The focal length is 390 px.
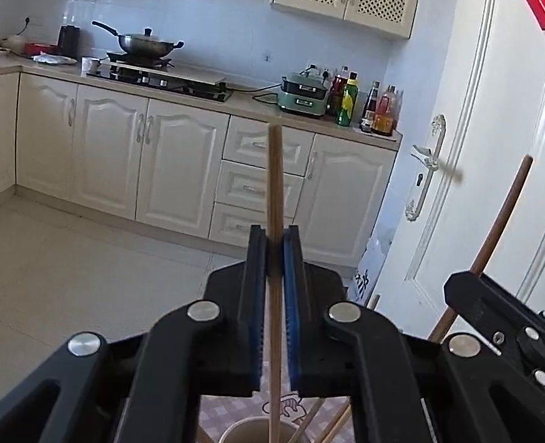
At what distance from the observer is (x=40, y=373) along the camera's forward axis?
0.061m

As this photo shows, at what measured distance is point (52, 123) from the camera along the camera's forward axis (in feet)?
5.724

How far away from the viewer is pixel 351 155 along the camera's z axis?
177.2 centimetres

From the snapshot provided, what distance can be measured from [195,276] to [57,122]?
1.062m

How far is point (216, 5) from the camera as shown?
195.5 cm

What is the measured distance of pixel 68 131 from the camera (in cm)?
176.4

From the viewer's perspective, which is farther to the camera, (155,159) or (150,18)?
(150,18)

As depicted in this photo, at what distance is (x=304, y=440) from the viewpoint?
279mm

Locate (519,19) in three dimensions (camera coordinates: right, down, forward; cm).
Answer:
(44.7, -33.4, 51.1)

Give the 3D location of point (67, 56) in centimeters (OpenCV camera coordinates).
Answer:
(-127.6, -95.1, 196.9)

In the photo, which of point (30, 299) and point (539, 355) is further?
point (30, 299)

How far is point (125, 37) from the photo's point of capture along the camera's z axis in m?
1.755

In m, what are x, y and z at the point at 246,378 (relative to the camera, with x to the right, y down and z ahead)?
(-0.005, 0.033, 0.075)

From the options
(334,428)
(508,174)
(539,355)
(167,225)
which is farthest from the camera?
(167,225)

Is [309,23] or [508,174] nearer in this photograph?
[508,174]

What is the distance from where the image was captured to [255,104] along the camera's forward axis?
1880 mm

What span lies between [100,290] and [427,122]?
5.071 feet

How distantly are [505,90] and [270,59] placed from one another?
173.6 cm

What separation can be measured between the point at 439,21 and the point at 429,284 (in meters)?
1.259

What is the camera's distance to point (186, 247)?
199.3 centimetres

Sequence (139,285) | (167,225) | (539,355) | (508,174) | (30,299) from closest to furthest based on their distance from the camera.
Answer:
(539,355), (508,174), (30,299), (139,285), (167,225)

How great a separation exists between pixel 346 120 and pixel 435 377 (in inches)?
74.37

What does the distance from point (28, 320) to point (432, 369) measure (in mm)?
1531
